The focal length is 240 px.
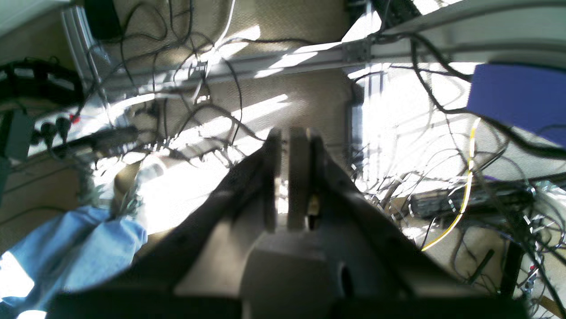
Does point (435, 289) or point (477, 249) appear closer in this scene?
point (435, 289)

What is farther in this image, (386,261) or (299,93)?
(299,93)

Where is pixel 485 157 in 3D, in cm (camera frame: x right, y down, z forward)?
(63.8, -0.6, 74.6)

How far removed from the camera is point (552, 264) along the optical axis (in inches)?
31.05

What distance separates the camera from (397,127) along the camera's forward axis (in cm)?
73.0

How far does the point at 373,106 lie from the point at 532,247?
0.713 metres

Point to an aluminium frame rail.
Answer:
[284, 61]

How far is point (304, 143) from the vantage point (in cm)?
10.2

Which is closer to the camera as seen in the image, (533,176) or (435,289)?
(435,289)

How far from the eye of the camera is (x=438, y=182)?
0.784 meters

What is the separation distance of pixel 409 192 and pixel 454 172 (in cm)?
15.0

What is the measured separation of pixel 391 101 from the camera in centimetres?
70.9

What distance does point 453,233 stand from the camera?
2.807 feet

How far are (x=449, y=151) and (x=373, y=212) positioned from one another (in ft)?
2.746

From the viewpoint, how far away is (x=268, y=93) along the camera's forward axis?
743 mm

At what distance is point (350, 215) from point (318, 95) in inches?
27.15

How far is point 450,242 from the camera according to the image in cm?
87.0

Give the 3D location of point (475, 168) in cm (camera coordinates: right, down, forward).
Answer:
(61.4, 2.7, 75.7)
